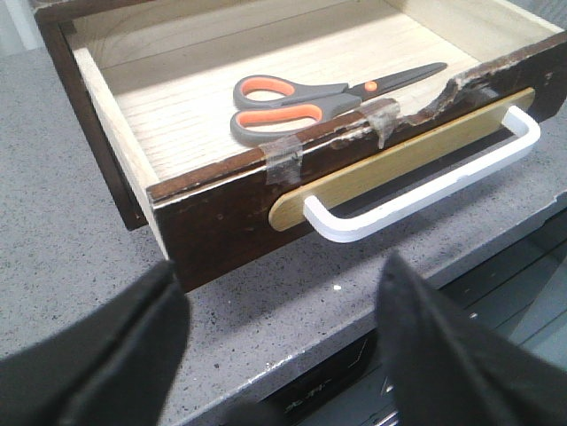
> Give the depth of the surface at (136,225) relative to the camera.
About 0.411 m
> The surface at (340,57) closer than 0.19 m to the lens?
No
> If I'm looking through this camera, how far away is the surface at (445,302)?
About 0.091 m
> Estimate the camera's range to the surface at (41,321).
About 0.349 m
